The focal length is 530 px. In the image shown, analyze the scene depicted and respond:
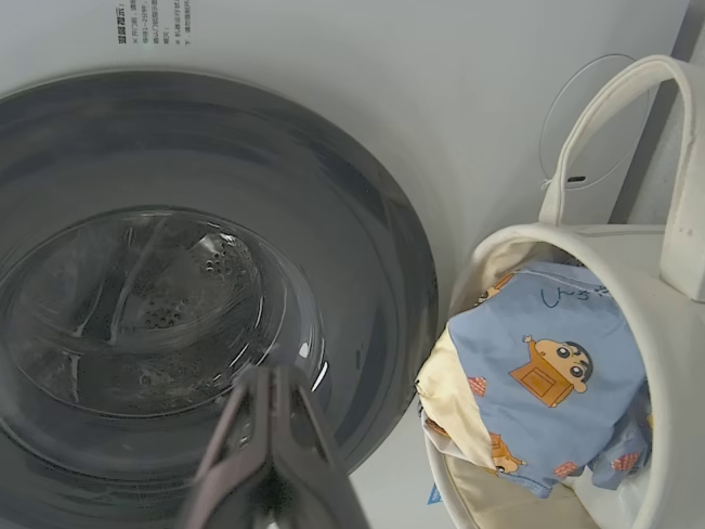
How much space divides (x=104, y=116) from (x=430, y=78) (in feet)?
0.785

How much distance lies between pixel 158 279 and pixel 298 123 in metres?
0.202

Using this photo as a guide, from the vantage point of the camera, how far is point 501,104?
1.484 ft

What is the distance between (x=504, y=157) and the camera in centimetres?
47.6

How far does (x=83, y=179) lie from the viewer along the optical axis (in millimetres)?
333

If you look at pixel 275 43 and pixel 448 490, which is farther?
pixel 448 490

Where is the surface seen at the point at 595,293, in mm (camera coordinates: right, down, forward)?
(167, 21, 398)

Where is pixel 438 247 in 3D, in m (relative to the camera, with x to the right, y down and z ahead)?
(0.074, -0.014, 0.496)

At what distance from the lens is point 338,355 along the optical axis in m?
0.487

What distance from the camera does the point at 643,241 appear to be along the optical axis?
0.394 metres

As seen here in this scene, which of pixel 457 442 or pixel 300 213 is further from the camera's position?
pixel 457 442

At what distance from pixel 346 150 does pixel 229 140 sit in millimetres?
80

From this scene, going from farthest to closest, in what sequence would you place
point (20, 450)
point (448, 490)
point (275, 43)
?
point (448, 490)
point (20, 450)
point (275, 43)

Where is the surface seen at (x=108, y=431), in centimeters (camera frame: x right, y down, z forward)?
(-24.5, 16.9, 49.5)

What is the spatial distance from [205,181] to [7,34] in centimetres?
15.1

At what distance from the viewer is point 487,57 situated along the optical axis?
430 millimetres

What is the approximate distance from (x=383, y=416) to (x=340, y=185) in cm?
25.0

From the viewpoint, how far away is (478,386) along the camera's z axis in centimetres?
44.7

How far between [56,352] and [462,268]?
382 millimetres

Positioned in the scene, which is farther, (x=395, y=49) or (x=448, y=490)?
(x=448, y=490)

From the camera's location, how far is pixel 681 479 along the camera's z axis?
32.2 centimetres

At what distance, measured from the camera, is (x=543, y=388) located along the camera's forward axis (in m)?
0.411

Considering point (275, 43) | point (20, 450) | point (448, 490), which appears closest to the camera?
point (275, 43)
